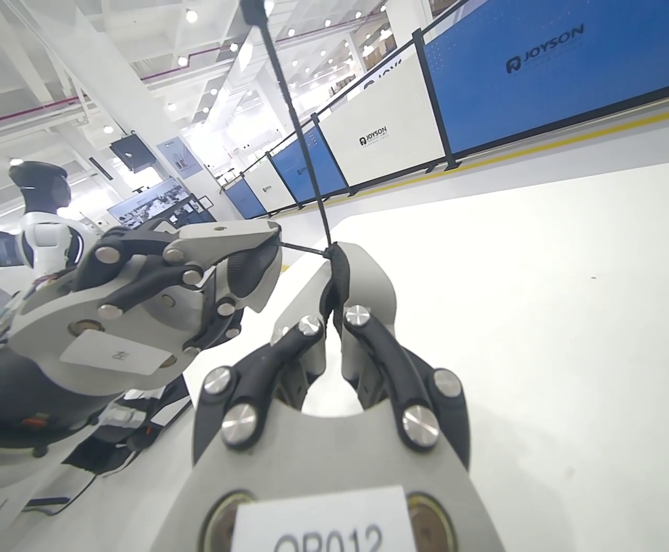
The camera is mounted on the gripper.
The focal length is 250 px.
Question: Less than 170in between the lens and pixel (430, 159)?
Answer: Yes

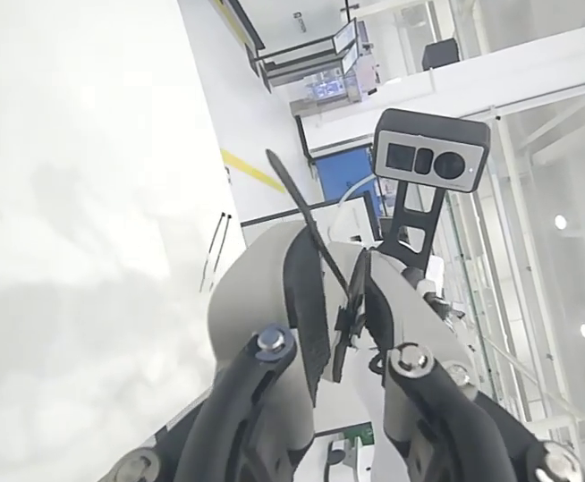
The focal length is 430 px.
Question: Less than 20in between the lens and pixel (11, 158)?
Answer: Yes

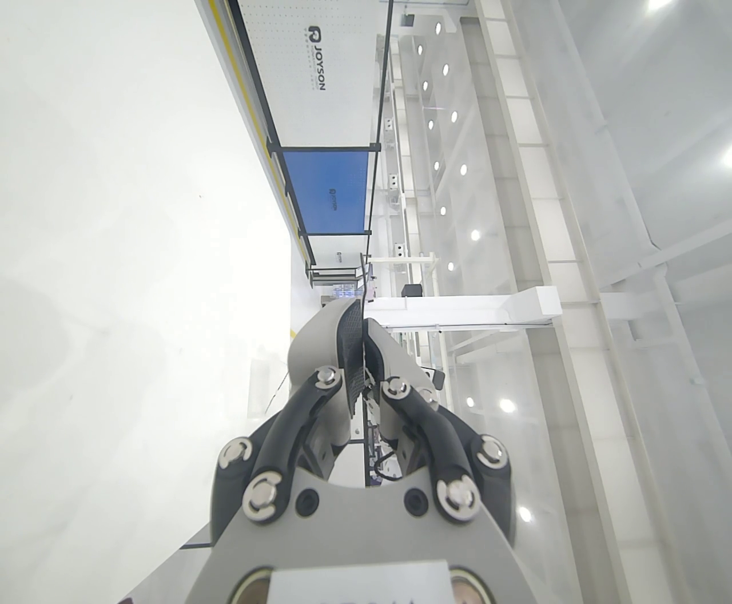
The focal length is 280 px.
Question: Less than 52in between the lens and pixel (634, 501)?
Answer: No

